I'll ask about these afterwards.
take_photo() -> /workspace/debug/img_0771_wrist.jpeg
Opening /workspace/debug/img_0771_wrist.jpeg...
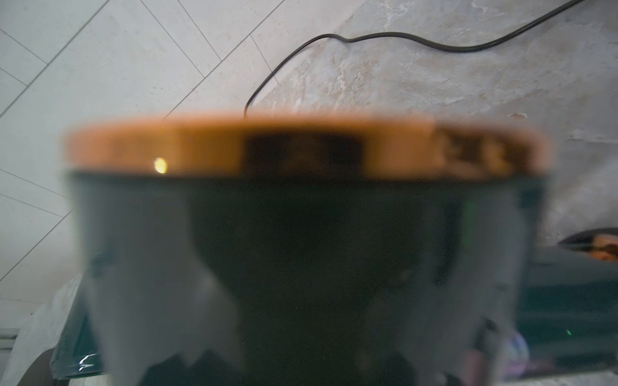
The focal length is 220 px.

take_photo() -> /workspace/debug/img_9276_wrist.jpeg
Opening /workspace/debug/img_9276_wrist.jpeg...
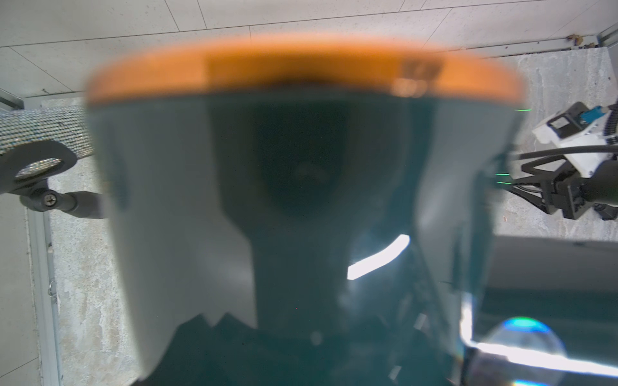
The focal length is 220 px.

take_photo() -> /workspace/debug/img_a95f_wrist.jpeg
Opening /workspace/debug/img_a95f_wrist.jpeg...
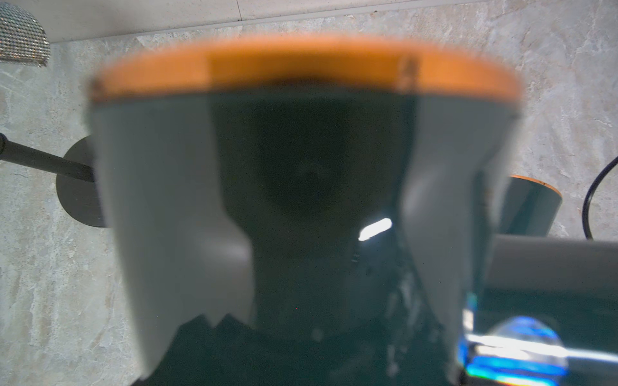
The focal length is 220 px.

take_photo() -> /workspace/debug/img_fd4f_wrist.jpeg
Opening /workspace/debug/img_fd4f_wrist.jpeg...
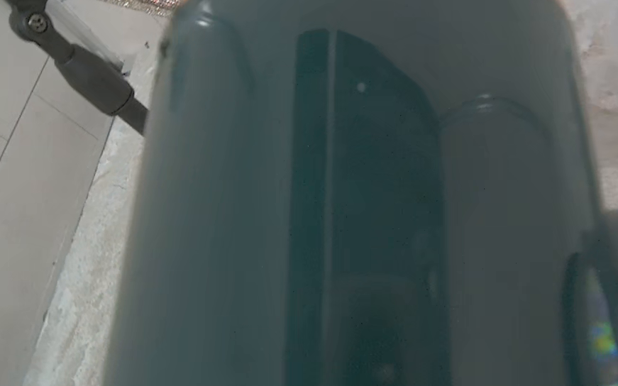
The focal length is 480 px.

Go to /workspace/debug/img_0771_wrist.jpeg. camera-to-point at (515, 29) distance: 19.7 centimeters
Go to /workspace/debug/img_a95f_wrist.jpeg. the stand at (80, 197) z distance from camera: 25.7 centimeters
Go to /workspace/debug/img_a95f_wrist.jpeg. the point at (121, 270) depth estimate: 25.9 centimeters
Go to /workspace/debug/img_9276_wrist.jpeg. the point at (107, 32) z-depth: 27.0 centimeters
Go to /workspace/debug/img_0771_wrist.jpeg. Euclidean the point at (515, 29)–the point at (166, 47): 42.0 centimeters
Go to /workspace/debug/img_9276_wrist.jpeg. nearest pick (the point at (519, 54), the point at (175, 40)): The point at (175, 40)
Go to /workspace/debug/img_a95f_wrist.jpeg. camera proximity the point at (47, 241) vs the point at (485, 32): The point at (47, 241)
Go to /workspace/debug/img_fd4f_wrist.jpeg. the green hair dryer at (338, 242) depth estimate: 5.5 centimeters
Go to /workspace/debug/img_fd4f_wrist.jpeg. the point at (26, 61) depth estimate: 51.6 centimeters
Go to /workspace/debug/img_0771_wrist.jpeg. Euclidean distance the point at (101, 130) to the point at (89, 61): 9.5 centimeters
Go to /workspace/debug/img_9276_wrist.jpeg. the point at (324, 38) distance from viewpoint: 37.0 centimeters
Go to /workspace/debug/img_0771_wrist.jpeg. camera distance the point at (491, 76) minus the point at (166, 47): -13.3 centimeters
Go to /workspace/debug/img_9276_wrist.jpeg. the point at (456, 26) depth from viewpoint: 39.6 centimeters
